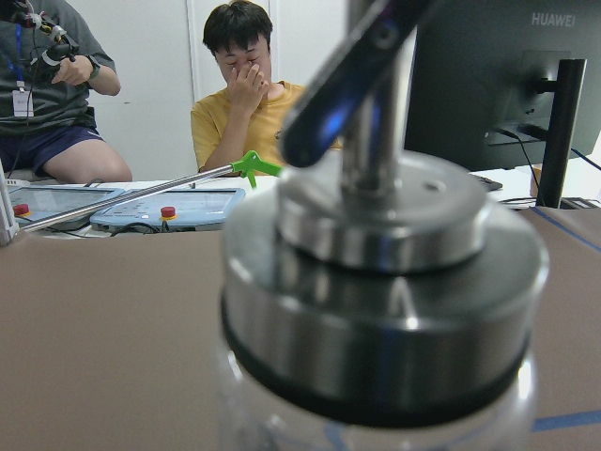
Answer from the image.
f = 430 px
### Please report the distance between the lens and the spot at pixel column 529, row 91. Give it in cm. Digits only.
79.0

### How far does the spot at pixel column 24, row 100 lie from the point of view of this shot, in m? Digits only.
1.457

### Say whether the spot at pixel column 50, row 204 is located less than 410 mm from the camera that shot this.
No

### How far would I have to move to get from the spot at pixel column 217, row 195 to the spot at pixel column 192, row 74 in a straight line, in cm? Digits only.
150.1

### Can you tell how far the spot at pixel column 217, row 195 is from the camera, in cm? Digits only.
103.6

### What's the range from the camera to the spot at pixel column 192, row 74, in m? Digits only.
2.296

